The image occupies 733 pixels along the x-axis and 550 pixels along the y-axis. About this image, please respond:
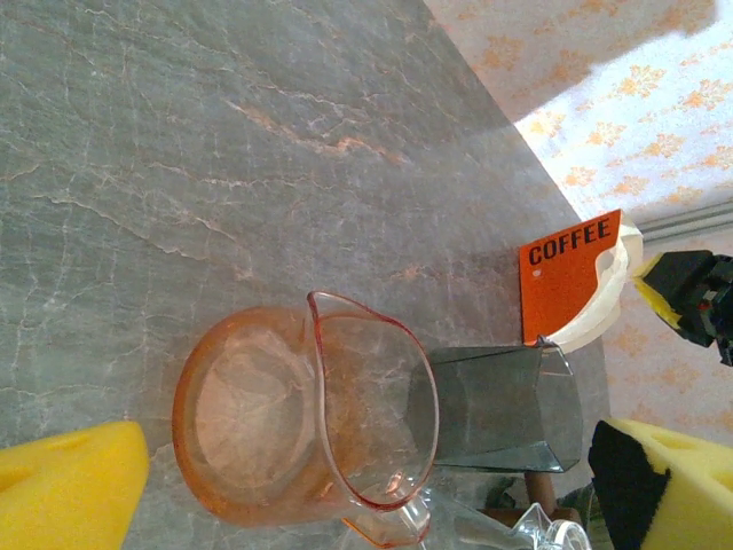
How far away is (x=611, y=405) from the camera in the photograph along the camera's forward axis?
2.566ft

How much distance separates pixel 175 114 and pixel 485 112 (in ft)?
1.479

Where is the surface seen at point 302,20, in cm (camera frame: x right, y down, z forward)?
(-4.3, -19.1, 33.3)

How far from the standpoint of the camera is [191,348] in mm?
214

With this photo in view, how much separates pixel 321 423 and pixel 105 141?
160 millimetres

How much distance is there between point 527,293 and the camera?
0.531 metres

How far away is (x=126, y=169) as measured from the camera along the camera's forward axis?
20.8 centimetres

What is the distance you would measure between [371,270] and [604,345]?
2.230 feet

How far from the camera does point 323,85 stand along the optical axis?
0.335 meters

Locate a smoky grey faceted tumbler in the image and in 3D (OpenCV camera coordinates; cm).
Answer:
[498, 407], at (8.7, 8.3, 28.4)

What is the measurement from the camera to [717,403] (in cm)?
68.5

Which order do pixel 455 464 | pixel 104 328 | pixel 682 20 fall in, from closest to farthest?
1. pixel 104 328
2. pixel 455 464
3. pixel 682 20

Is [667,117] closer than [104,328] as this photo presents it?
No

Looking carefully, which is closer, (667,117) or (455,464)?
(455,464)

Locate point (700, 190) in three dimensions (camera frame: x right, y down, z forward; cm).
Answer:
(57.1, -14.4, 75.1)

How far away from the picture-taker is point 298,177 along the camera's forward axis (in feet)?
0.964

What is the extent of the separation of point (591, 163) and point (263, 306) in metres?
0.667

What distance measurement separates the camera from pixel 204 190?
0.781 ft
